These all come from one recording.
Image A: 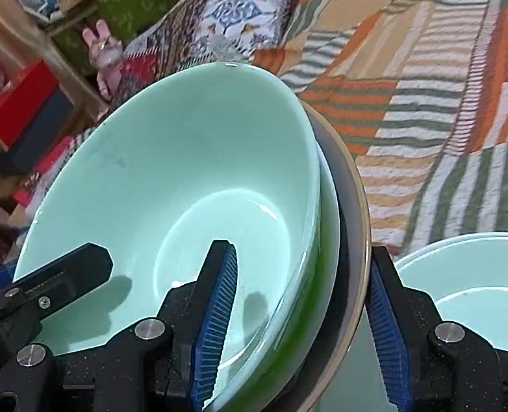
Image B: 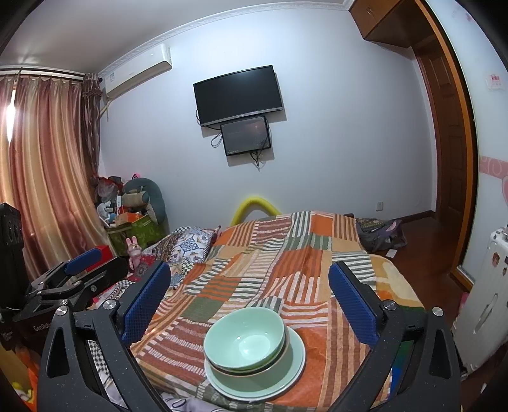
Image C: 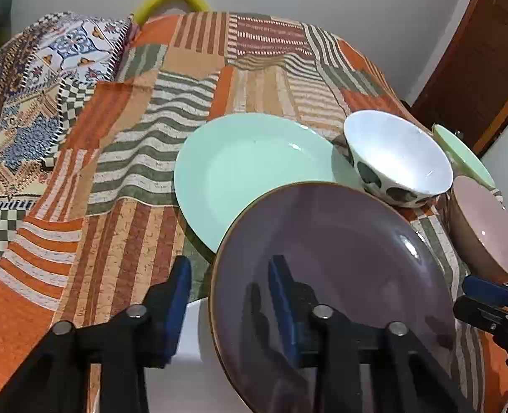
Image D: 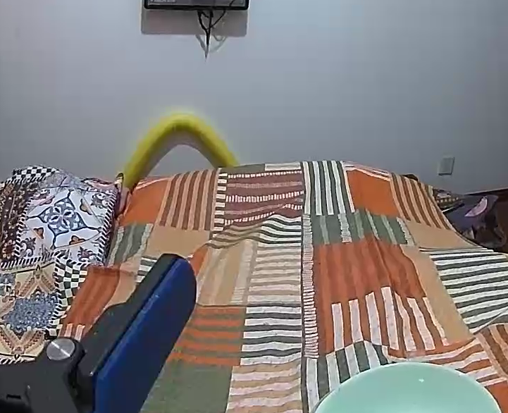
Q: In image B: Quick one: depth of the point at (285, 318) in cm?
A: Approx. 40.0 centimetres.
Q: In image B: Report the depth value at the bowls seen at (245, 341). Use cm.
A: Approx. 32.0 centimetres.
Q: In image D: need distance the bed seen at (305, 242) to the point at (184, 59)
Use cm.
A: Approx. 109.7 centimetres.
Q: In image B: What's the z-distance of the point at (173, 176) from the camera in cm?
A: Approx. 182.7 centimetres.
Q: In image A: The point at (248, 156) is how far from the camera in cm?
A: Approx. 15.9 centimetres.
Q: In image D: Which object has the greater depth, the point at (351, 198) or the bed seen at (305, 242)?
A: The point at (351, 198).
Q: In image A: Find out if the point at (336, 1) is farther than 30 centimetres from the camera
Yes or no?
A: Yes.
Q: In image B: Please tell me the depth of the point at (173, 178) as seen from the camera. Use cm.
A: Approx. 183.3 centimetres.
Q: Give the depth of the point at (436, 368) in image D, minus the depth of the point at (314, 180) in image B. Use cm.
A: -136.6 centimetres.
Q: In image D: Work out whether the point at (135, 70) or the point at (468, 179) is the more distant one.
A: The point at (468, 179).
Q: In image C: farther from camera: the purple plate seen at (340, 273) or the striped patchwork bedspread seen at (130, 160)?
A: The striped patchwork bedspread.
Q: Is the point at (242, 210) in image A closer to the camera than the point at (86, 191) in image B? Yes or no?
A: Yes.
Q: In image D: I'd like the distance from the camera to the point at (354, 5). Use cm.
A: Approx. 161.3 centimetres.
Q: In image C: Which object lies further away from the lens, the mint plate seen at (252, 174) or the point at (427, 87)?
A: The point at (427, 87).
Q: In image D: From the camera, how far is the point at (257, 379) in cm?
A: Approx. 48.5 centimetres.
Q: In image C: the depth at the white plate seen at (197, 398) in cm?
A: Approx. 12.4 centimetres.
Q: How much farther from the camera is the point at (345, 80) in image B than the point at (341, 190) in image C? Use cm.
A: 116.3 centimetres.
